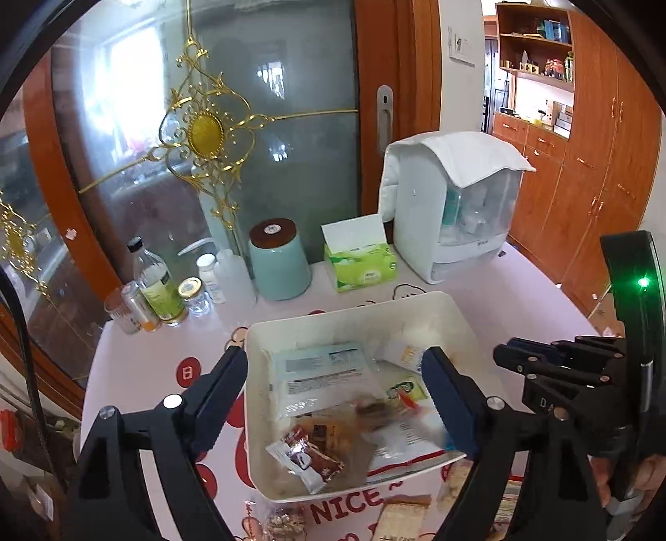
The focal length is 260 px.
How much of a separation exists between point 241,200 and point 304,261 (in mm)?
178

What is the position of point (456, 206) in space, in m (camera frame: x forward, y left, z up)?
(0.403, -0.222, 0.135)

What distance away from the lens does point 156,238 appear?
0.435m

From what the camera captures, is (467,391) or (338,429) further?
(338,429)

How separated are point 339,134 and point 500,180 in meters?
0.330

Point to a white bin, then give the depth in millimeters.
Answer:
(350, 323), 382 millimeters

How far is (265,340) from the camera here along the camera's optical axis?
1.217 ft

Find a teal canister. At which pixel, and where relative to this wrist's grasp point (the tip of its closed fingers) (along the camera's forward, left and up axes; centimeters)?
(279,260), offset (30.8, 9.0, 7.2)

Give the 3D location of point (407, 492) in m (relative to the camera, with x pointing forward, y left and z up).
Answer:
(0.237, -0.098, -0.272)

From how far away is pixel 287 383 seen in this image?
31.8 centimetres

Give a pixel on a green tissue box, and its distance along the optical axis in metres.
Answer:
(360,260), 0.482 metres

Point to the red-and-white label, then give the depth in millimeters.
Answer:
[375, 412], 280 millimeters

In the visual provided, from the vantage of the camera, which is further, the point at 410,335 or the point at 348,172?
the point at 348,172

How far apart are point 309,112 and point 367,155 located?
0.152 meters

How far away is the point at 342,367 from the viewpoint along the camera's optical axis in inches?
13.42

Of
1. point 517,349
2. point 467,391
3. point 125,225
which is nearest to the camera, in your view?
point 467,391

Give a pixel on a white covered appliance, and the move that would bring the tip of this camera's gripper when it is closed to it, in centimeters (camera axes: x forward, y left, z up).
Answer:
(454, 208), offset (27.3, -21.8, 16.5)

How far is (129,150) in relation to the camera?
0.308 meters

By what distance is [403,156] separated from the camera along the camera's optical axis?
1.355 ft

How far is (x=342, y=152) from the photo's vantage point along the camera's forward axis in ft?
1.559

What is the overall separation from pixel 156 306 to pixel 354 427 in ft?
1.363

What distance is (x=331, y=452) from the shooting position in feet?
0.830
